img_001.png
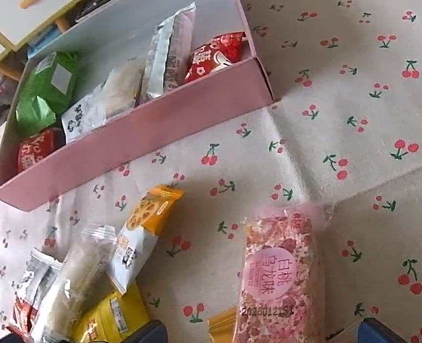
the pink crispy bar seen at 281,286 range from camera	6 inches
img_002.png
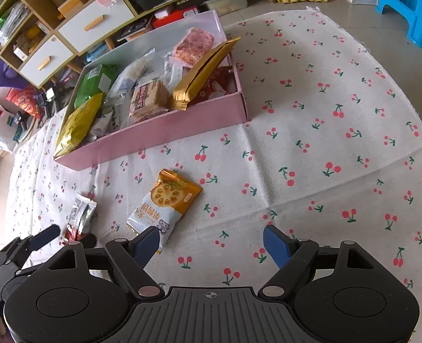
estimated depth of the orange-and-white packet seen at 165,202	8 inches
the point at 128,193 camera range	9 inches
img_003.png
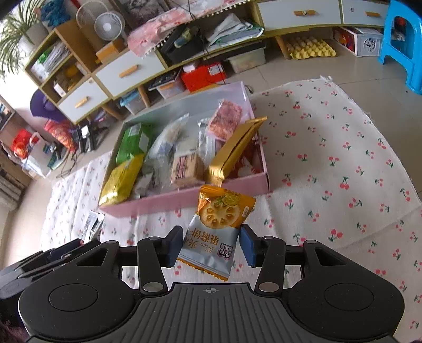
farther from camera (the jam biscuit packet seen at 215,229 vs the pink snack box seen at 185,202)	The pink snack box
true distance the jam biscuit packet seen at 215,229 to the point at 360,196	7 inches
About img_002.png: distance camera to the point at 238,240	7 inches
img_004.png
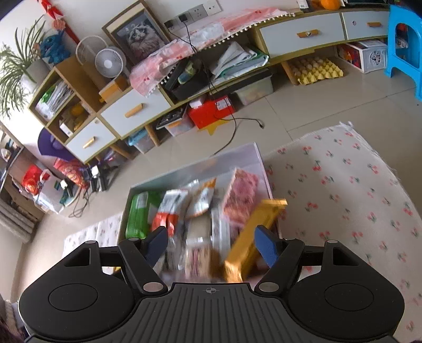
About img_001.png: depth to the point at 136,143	11 inches
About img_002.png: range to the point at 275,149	8 inches
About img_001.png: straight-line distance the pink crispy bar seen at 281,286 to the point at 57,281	6 inches
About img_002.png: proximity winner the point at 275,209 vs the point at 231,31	The point at 275,209
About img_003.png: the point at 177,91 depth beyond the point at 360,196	34 inches
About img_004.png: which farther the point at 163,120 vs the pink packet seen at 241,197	The point at 163,120
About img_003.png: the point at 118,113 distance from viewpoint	45 inches
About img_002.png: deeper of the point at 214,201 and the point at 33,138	The point at 33,138
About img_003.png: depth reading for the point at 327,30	34 inches
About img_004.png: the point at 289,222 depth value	9 inches
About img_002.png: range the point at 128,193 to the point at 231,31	11 inches
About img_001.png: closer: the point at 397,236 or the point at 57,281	The point at 397,236
